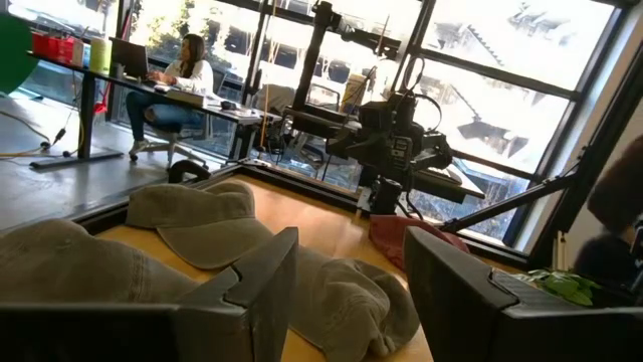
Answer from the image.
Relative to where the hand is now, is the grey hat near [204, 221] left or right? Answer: Should be left.
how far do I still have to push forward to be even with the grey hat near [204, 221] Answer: Approx. 32 cm.
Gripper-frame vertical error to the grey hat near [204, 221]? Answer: Shift 15 cm down.
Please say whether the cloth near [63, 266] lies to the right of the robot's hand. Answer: No.
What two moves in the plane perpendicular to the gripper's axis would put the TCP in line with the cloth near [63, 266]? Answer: You'd move 17 cm left and 6 cm down.
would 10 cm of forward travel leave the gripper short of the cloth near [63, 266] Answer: No.
